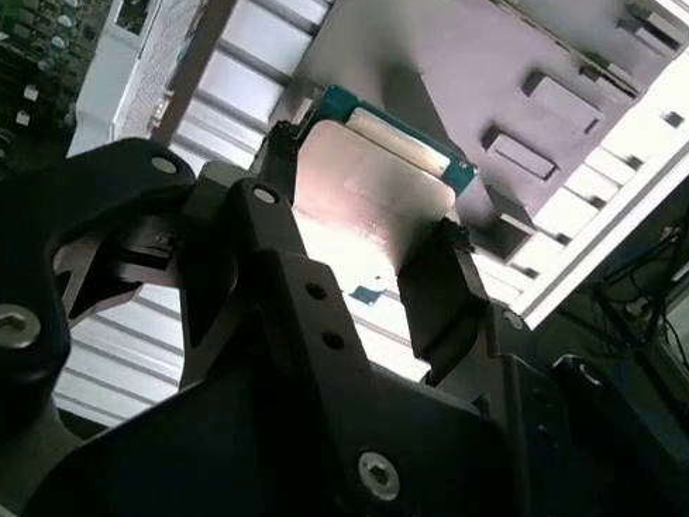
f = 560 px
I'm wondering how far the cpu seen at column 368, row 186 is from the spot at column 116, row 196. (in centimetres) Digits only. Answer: 7.2
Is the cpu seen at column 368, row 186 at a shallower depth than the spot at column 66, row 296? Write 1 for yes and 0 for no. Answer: 0
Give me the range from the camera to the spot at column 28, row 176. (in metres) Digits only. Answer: 0.083
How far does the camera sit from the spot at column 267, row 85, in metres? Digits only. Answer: 0.393
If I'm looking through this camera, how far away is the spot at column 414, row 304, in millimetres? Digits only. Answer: 150
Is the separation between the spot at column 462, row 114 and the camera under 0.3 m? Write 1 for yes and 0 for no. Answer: 0
